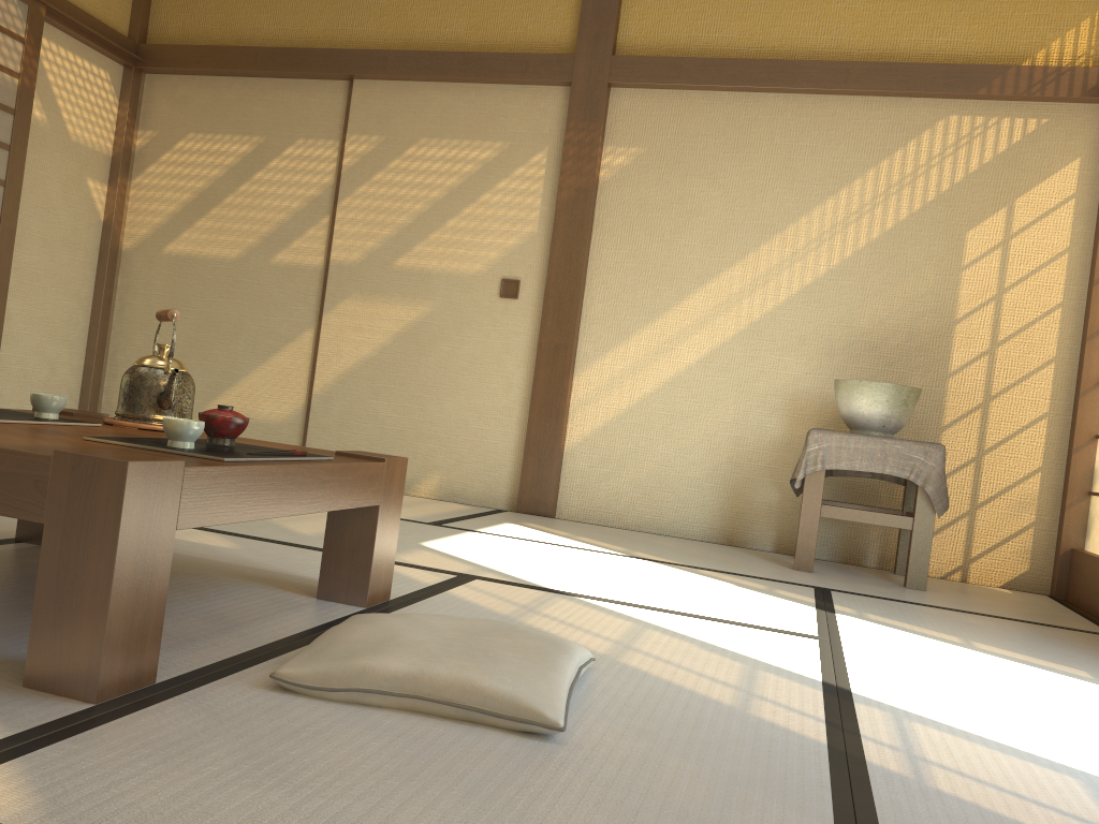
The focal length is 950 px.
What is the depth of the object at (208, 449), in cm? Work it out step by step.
Opposite edges: (86, 437), (332, 459)
Physical size ≈ 49.3 cm
Apparent size = √((332 − 86)² + (459 − 437)²) = 247 px
Depth = focal length × physical size ÷ apparent size = 950 × 49.3 ÷ 247 = 189.6 cm
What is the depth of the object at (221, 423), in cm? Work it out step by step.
Opposite edges: (199, 419), (249, 420)
Physical size ≈ 10.4 cm
Apparent size = √((249 − 199)² + (420 − 419)²) = 50 px
Depth = focal length × physical size ÷ apparent size = 950 × 10.4 ÷ 50 = 197.6 cm
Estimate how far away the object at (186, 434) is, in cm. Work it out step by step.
Opposite edges: (163, 427), (204, 427)
Physical size ≈ 7.7 cm
Apparent size = 204 − 163 = 41 px
Depth = focal length × physical size ÷ apparent size = 950 × 7.7 ÷ 41 = 178.4 cm
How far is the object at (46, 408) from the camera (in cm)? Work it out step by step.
Opposite edges: (30, 400), (67, 400)
Physical size ≈ 8.1 cm
Apparent size = 67 − 30 = 37 px
Depth = focal length × physical size ÷ apparent size = 950 × 8.1 ÷ 37 = 208.0 cm
